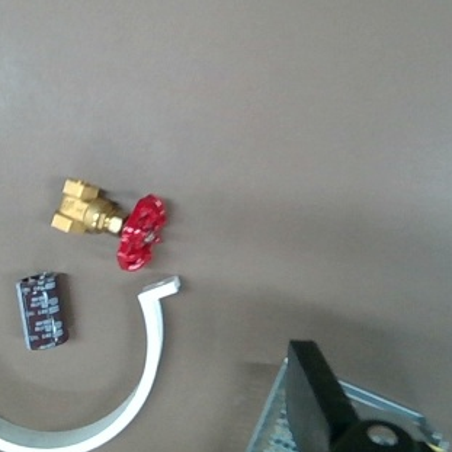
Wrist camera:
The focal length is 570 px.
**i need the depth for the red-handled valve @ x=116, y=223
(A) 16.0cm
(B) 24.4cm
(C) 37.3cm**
(C)

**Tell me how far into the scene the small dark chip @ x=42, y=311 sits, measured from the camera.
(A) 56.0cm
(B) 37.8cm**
(B)

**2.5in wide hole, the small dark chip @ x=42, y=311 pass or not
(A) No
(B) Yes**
(B)

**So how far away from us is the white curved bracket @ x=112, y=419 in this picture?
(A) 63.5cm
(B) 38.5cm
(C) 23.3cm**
(B)

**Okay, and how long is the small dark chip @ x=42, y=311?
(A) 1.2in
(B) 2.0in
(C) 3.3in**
(B)

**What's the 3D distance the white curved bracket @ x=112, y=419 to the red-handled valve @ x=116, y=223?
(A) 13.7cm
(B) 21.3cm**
(A)

